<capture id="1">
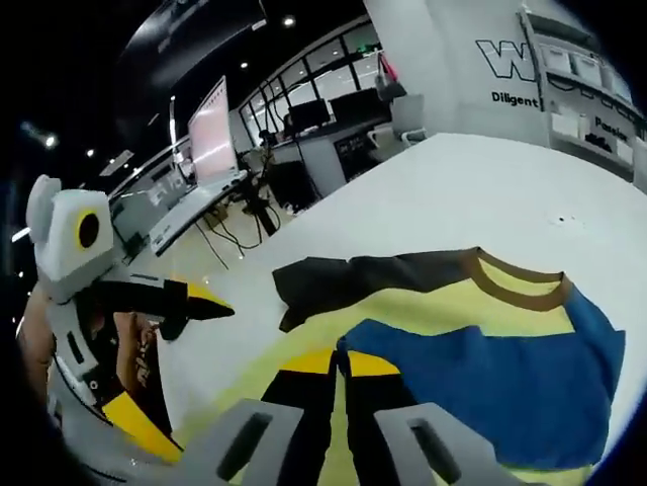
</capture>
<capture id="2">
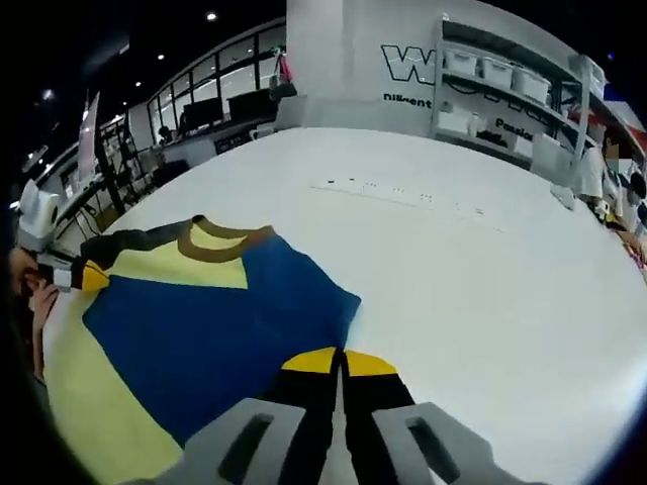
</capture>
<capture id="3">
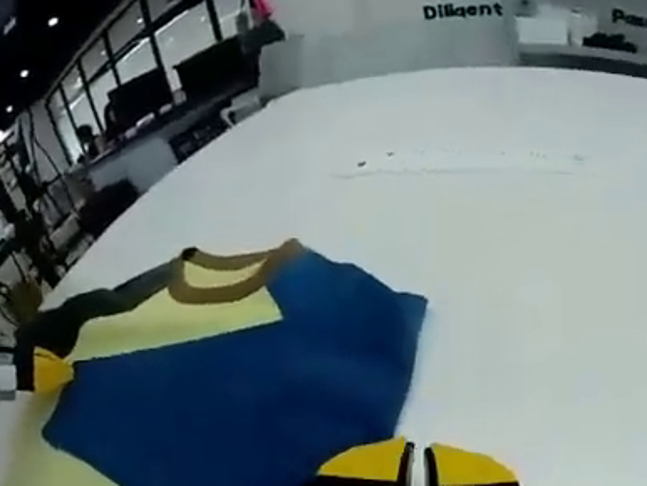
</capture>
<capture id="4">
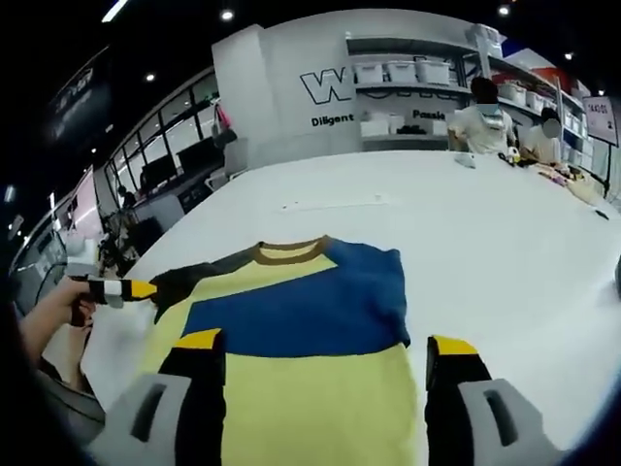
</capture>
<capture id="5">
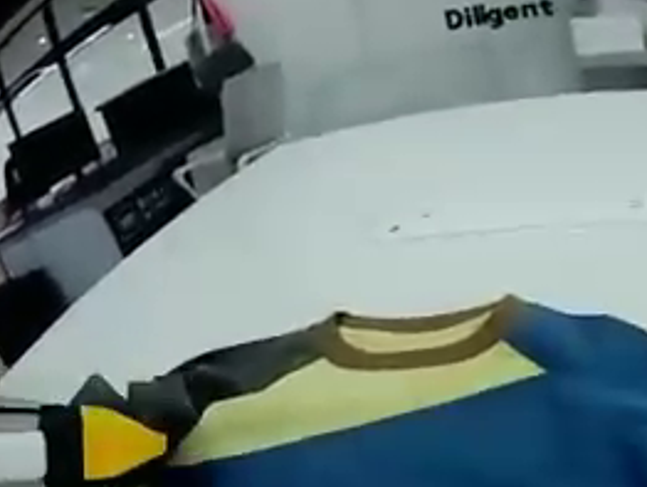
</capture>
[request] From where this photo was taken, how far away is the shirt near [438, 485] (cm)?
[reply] 21.2
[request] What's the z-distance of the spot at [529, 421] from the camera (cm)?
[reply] 22.5
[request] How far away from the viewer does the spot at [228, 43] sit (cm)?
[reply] 254.1
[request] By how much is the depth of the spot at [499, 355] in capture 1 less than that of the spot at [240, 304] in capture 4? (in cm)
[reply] 13.5
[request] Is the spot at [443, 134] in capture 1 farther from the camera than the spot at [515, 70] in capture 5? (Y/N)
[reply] N
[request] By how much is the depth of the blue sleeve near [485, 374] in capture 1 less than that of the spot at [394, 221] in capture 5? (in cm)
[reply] 41.5
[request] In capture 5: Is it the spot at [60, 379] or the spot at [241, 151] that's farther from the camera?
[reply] spot at [241, 151]
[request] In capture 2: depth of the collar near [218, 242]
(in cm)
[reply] 20.7
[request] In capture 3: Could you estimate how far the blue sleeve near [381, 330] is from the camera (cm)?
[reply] 17.7
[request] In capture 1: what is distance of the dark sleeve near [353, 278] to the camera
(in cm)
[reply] 21.7
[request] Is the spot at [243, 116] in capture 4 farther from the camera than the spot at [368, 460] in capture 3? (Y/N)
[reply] Y
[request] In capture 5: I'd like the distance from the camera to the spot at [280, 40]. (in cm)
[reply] 257.2
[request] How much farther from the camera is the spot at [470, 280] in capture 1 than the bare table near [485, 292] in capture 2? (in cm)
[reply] 4.1
